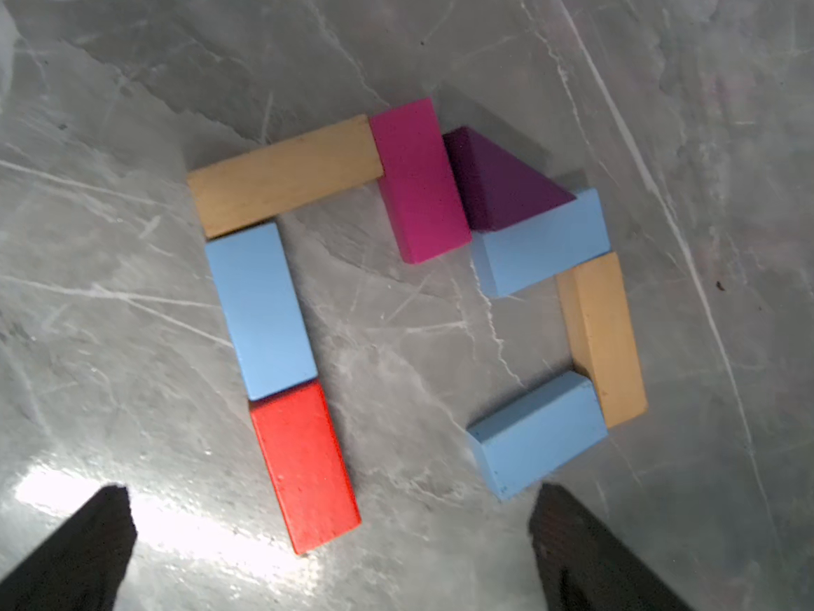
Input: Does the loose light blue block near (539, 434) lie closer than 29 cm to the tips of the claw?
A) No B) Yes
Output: B
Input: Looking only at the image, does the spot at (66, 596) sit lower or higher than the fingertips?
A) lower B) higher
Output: A
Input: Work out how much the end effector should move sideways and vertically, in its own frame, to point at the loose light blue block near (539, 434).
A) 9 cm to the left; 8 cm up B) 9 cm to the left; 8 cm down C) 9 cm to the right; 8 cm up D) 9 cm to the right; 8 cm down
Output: D
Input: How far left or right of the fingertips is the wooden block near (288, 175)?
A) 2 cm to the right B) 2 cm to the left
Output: B
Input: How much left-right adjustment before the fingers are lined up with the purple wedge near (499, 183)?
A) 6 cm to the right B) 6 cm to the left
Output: A
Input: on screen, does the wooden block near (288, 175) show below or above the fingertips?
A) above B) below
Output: A
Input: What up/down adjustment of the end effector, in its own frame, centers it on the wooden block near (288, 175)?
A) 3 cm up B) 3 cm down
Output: A
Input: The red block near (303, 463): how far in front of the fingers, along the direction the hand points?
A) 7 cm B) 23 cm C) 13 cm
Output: A
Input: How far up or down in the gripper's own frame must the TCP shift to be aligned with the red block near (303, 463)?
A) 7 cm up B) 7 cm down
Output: B
